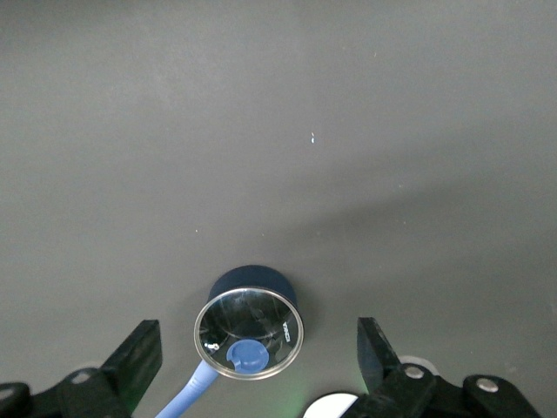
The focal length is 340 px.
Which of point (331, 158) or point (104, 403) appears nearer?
point (104, 403)

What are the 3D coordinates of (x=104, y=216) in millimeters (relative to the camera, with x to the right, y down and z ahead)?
(-286, 6, 541)

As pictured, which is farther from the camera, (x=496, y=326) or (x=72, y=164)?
(x=496, y=326)

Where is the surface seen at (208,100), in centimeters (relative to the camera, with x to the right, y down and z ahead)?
(-10.7, -16.4, 49.4)

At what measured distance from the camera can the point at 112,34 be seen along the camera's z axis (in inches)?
18.21

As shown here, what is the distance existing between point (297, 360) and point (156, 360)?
0.551 m

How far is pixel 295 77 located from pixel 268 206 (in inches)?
7.87

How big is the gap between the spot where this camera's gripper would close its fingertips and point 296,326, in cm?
37.9

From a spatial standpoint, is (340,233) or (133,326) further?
(133,326)

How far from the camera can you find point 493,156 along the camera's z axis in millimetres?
537

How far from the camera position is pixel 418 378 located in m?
0.101

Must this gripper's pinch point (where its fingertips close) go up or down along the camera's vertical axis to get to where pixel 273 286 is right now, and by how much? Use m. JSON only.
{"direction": "down", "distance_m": 0.053}

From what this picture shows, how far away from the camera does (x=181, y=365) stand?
63.5 centimetres

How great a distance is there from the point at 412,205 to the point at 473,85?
0.654ft

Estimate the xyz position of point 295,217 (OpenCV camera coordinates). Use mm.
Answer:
(23, 8, 556)

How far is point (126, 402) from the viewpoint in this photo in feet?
0.394

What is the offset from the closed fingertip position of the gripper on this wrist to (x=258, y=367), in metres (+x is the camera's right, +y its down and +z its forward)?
(-0.023, 0.161, 0.321)

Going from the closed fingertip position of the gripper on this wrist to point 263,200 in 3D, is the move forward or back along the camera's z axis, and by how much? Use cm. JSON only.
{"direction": "forward", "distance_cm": 38.1}

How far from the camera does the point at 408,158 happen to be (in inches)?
20.98

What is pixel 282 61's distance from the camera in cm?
48.2

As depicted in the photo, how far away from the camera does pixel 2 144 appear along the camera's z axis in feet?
1.641

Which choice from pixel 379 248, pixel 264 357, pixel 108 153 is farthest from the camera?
pixel 379 248

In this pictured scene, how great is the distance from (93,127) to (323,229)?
388mm

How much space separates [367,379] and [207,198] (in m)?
0.443

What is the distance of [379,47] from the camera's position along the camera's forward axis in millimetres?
481

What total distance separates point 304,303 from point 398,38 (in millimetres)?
449

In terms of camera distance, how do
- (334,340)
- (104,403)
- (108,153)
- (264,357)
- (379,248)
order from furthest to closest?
(334,340) > (379,248) > (108,153) > (264,357) > (104,403)
